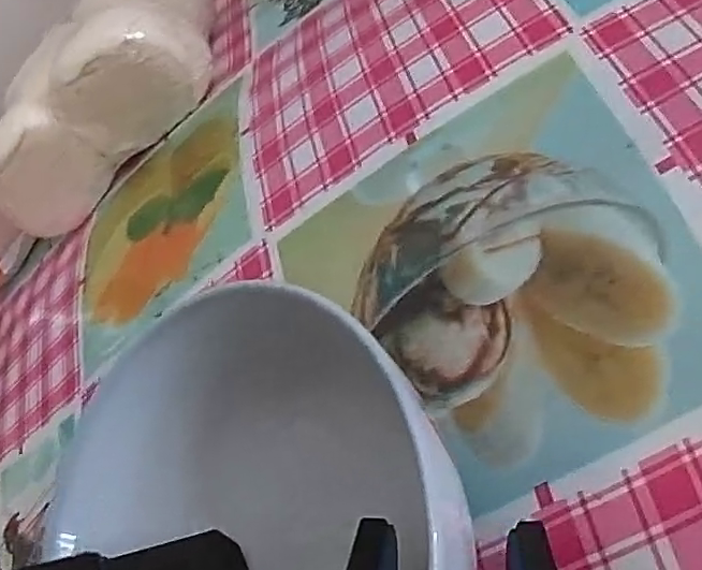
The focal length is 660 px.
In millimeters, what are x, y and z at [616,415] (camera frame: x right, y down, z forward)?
(55, 27, 128)

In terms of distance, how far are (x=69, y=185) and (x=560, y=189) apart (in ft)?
0.883

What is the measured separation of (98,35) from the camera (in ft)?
0.933

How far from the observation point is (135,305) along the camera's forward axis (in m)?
0.271

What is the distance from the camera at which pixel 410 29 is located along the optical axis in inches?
9.09

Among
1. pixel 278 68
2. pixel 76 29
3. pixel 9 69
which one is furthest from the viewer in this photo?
pixel 9 69

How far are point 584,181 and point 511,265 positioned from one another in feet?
0.094

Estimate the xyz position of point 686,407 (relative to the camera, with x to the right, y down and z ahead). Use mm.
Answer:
(67, 24, 119)

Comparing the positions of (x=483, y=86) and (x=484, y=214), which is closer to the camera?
(x=484, y=214)

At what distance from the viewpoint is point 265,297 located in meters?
0.140

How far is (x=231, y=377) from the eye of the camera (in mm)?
150

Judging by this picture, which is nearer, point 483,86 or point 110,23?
point 483,86

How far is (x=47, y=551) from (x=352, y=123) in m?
0.165

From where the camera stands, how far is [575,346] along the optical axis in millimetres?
141

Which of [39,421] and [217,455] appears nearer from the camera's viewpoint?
[217,455]

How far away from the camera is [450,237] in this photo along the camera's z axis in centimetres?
17.8

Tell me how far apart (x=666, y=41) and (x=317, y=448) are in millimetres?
143

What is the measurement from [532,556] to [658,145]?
0.106 meters

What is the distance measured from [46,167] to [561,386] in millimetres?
289

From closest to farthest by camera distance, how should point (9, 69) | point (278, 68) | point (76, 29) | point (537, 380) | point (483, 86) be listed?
point (537, 380), point (483, 86), point (278, 68), point (76, 29), point (9, 69)

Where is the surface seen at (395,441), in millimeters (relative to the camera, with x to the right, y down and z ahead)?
(8, 30, 125)

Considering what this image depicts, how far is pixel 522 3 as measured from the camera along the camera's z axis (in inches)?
7.95

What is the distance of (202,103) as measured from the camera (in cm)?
32.0
